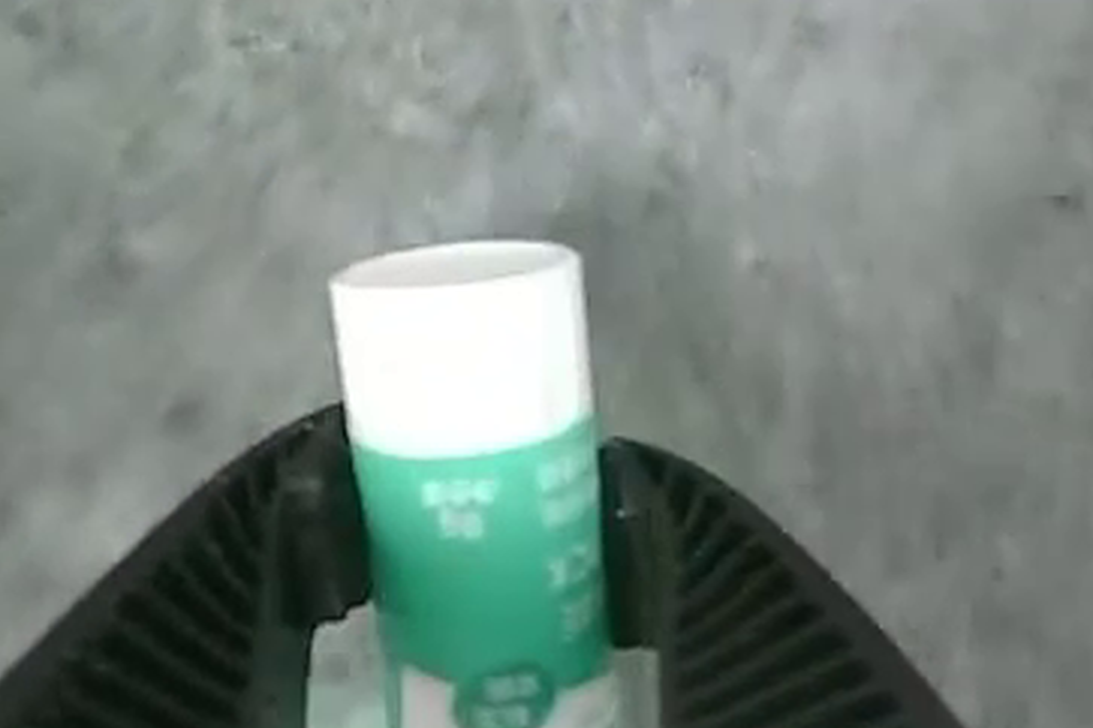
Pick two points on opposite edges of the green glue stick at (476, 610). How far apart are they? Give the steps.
Actual size ≈ 2.0 cm
Edges: (380, 619), (608, 598)
Size in the image = √((608 - 380)² + (619 - 598)²) = 229 px
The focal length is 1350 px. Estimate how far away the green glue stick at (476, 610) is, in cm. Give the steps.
Depth = focal length · actual size / size in the image = 1350 · 2.0 / 229 = 11.8 cm
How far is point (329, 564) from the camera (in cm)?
11.3
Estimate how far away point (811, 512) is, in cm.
15.4
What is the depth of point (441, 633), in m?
0.116
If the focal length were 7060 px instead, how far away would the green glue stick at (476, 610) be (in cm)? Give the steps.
Depth = focal length · actual size / size in the image = 7060 · 2.0 / 229 = 61.7 cm
